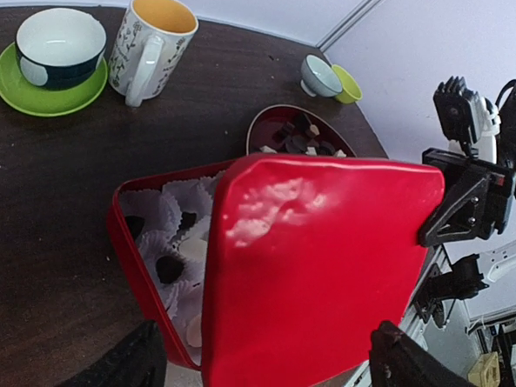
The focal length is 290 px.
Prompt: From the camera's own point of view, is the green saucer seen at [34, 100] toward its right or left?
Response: left

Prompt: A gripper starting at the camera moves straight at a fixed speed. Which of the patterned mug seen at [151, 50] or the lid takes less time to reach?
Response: the lid

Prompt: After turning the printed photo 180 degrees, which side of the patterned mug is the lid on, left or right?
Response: left

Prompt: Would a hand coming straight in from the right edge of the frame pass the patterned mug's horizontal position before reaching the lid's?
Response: no

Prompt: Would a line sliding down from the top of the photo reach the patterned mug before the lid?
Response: yes

